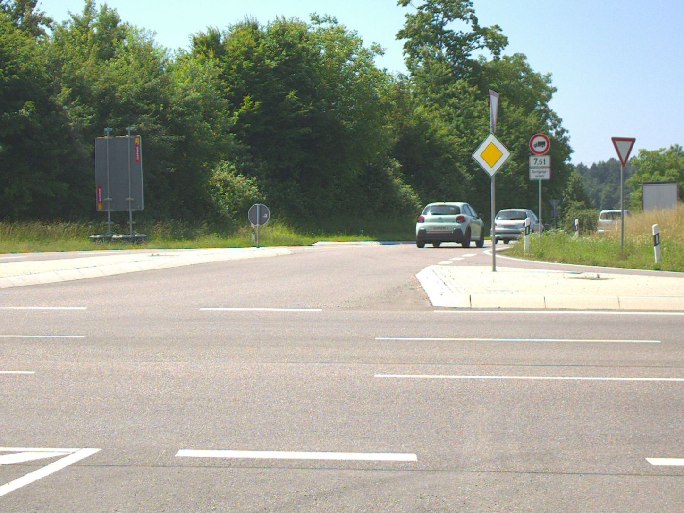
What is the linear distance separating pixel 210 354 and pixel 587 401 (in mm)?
4531

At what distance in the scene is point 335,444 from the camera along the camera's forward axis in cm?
1055

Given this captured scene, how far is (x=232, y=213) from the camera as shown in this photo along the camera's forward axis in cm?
7510

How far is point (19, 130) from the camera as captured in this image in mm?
61714

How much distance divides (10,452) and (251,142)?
2537 inches

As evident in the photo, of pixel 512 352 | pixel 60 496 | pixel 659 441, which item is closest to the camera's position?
pixel 60 496

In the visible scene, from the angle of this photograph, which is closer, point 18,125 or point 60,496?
point 60,496

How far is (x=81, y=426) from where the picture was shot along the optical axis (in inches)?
445

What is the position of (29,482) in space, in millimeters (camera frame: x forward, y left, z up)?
(9093, 1766, -1264)

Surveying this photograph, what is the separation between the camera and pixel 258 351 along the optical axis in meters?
16.3

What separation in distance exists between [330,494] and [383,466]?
0.95 metres

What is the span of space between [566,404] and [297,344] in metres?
5.01

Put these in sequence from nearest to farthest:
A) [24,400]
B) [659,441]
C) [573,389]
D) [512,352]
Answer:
[659,441]
[24,400]
[573,389]
[512,352]

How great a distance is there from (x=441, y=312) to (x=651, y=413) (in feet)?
29.3

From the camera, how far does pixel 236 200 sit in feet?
250

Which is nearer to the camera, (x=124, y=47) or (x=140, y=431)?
(x=140, y=431)

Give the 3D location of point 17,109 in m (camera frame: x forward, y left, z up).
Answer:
(62.18, 12.53, 5.64)

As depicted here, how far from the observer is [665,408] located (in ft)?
41.2

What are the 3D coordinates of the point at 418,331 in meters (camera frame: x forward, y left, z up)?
(18.69, -0.87, -0.86)

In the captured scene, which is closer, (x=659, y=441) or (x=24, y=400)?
(x=659, y=441)

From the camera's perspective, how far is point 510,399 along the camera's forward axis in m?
13.0

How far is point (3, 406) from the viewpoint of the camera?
40.1ft

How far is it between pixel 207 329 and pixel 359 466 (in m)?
9.09
